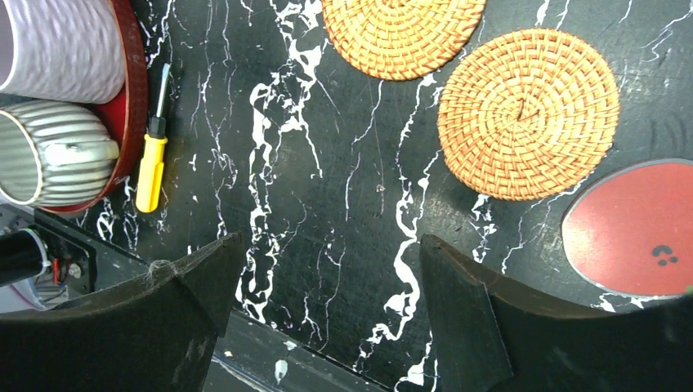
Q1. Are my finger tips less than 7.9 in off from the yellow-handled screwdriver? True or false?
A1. False.

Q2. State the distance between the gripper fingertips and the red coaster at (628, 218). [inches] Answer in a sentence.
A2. Right now, the red coaster at (628, 218) is 7.0 in from the gripper tips.

